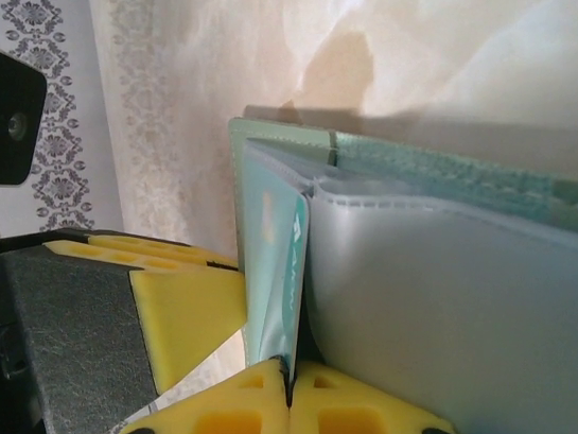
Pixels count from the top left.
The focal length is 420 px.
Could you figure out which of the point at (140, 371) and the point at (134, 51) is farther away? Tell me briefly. The point at (134, 51), I'd say.
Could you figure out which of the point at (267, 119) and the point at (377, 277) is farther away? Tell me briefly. The point at (267, 119), I'd say.
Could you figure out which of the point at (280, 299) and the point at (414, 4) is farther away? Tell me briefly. The point at (280, 299), I'd say.
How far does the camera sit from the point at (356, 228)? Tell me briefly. Roughly 68mm from the viewpoint.
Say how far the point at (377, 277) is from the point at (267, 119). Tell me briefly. ~66mm
